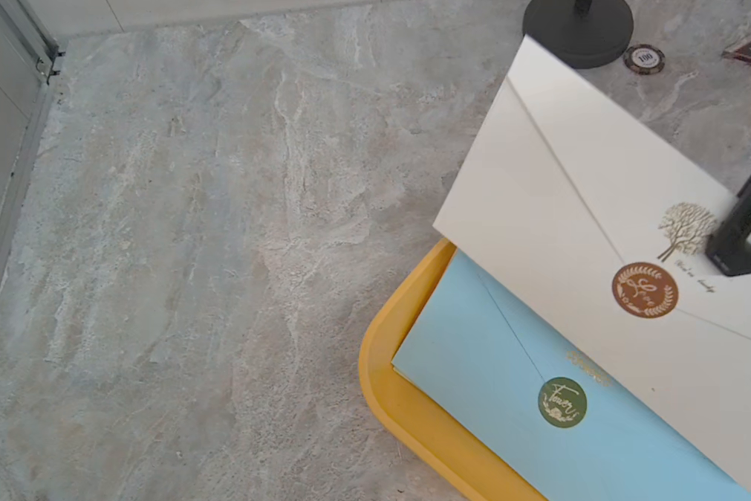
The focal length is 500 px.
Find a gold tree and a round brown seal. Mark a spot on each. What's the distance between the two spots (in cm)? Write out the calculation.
Gold tree: pixel (689, 224), depth ≈ 22.6 cm
Round brown seal: pixel (645, 290), depth ≈ 24.5 cm
Gap in the image plane ≈ 2.9 cm
Depth gap = 24.5 - 22.6 = 1.9 cm
Total distance = √(gap in the image plane² + depth gap²) = √(2.9² + 1.9²) = 3.5 cm
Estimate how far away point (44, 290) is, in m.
0.410
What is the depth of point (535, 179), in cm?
25.1
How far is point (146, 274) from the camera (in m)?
0.409
